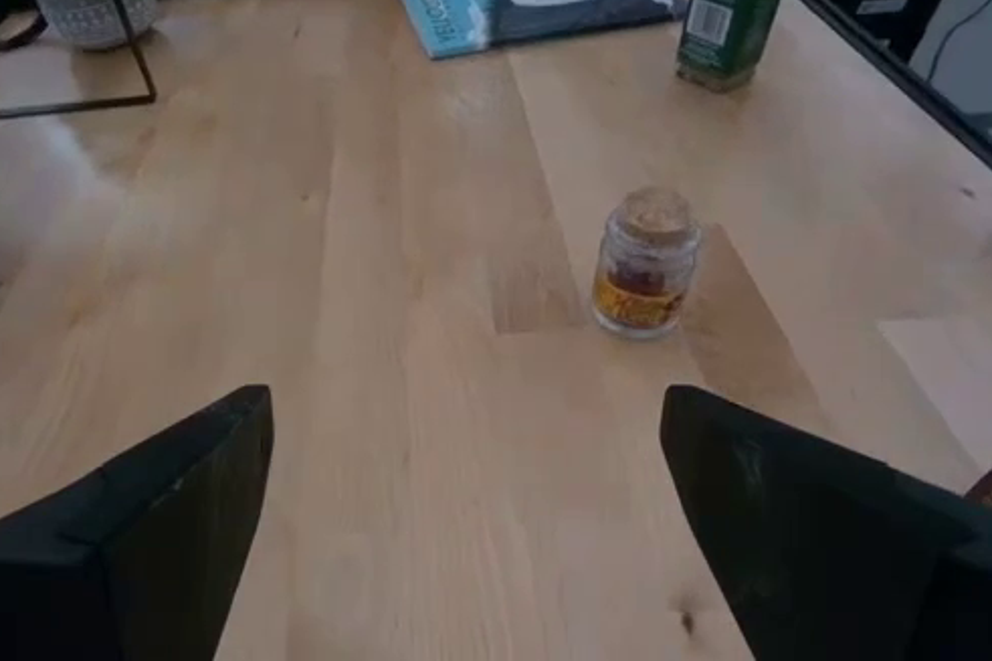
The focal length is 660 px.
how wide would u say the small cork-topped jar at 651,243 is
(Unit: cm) About 3.7 cm, judging by the image.
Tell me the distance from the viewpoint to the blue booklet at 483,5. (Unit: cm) 54.2 cm, roughly.
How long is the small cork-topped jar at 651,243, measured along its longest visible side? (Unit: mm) Roughly 65 mm.
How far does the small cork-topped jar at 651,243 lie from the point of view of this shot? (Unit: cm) The depth is 26.1 cm.
